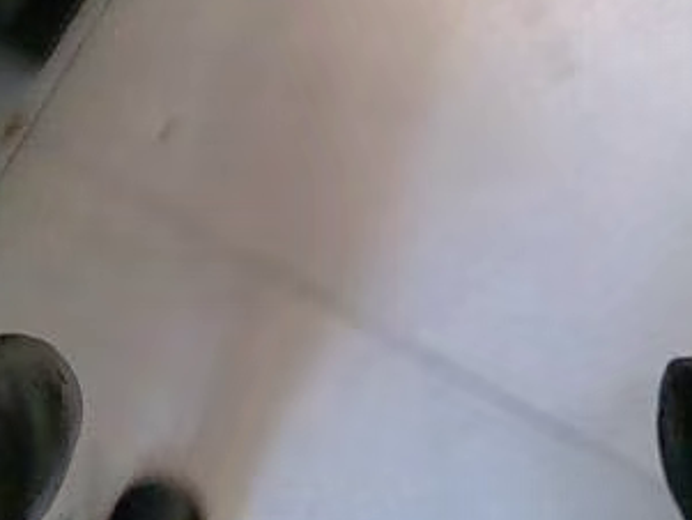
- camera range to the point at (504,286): 65.5cm
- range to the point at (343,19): 67.5cm
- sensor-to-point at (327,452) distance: 63.1cm
